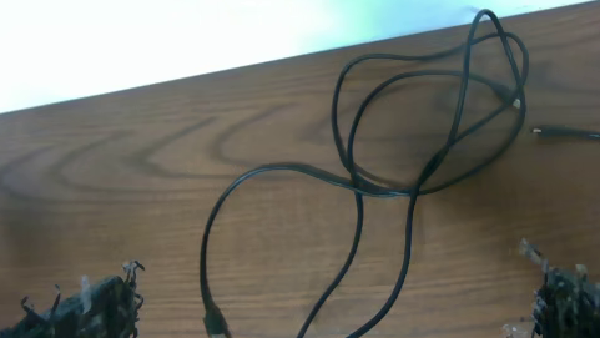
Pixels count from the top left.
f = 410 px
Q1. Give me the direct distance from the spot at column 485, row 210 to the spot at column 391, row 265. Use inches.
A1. 3.8 inches

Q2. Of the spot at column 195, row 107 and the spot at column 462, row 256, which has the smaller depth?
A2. the spot at column 462, row 256

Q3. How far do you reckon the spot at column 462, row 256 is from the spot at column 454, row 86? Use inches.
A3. 6.8 inches

